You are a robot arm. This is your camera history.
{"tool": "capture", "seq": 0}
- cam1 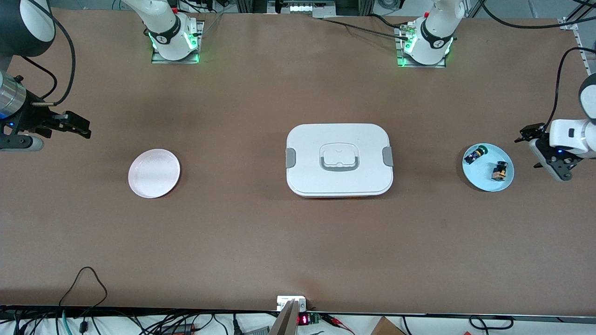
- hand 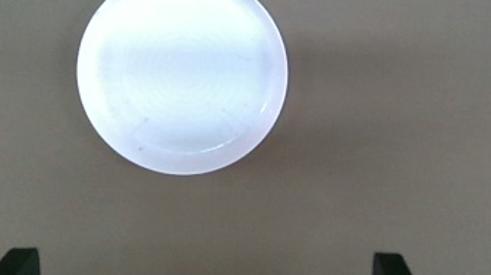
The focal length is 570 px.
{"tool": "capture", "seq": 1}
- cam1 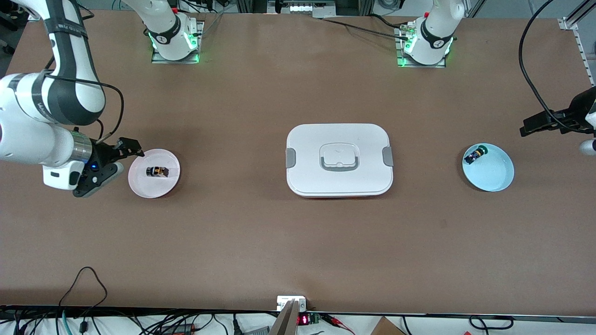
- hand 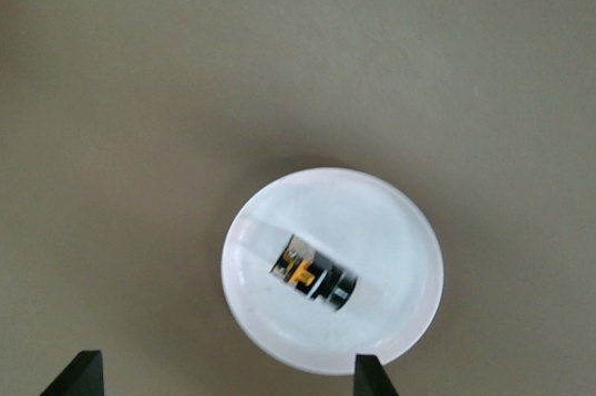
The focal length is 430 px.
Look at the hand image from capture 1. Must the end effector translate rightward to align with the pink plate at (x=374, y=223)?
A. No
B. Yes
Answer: B
